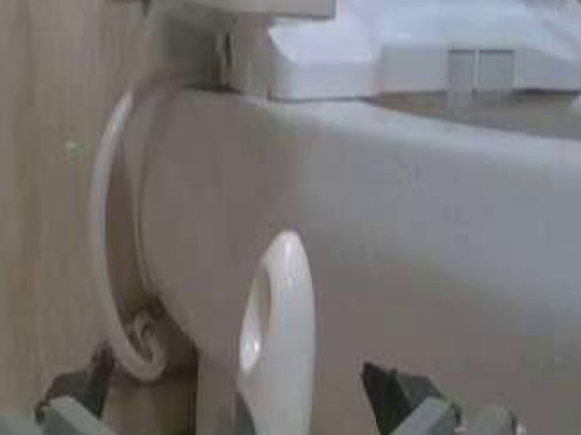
point [533, 314] z-depth:
29.6cm
farther target (point [508, 27], point [282, 61]):
point [508, 27]
d(point [533, 314], point [61, 150]):
54.0cm
nearest to cam (point [61, 150]|point [177, 131]):
point [177, 131]
depth at point [576, 41]:
56.8cm
